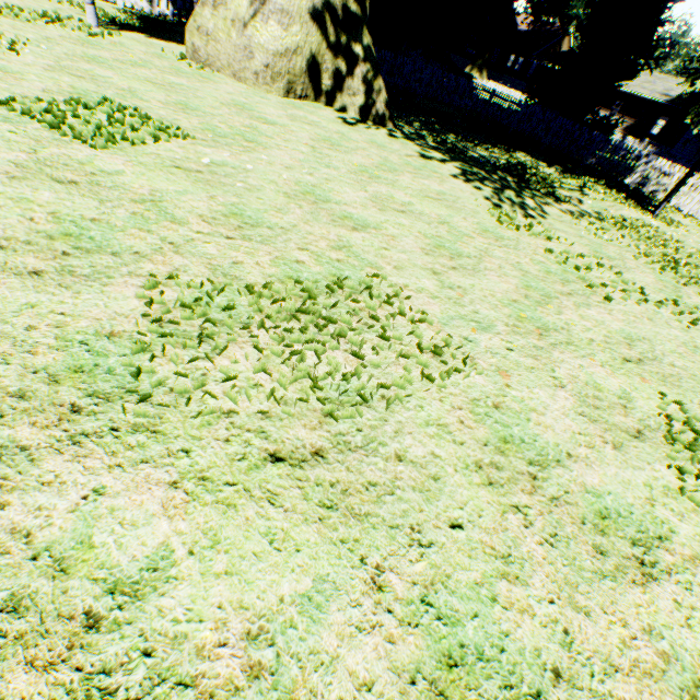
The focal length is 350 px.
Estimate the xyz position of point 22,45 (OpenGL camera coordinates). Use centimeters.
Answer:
(-564, 525, -603)

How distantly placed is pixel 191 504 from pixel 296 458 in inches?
22.1

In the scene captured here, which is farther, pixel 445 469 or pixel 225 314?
pixel 225 314

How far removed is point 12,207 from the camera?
2863 mm

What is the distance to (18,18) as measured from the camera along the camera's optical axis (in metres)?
7.24

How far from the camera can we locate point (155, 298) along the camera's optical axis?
2.50m

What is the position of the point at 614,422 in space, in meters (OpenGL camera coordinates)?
(2.27, -0.63, -3.01)

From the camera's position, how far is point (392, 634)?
1.51 m

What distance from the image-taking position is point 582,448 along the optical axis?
8.76 feet

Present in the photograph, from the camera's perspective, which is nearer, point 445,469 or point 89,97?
point 445,469

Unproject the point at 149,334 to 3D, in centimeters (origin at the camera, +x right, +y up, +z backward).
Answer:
(-133, 10, -232)

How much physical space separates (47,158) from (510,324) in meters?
5.09

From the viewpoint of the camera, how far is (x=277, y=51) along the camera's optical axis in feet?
26.7

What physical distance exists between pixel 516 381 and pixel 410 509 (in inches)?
66.5

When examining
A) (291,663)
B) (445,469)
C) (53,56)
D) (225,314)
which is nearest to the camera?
(291,663)

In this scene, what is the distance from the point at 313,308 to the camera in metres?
2.99

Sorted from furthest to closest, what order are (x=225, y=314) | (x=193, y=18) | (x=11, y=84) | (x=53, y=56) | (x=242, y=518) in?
(x=193, y=18)
(x=53, y=56)
(x=11, y=84)
(x=225, y=314)
(x=242, y=518)

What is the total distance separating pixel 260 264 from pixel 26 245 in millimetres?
1701

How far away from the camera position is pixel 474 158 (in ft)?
35.8

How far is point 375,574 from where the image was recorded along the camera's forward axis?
5.45 ft

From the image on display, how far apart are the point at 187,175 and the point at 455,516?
451 centimetres

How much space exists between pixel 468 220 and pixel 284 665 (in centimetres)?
610

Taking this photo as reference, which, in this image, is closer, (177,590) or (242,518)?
(177,590)
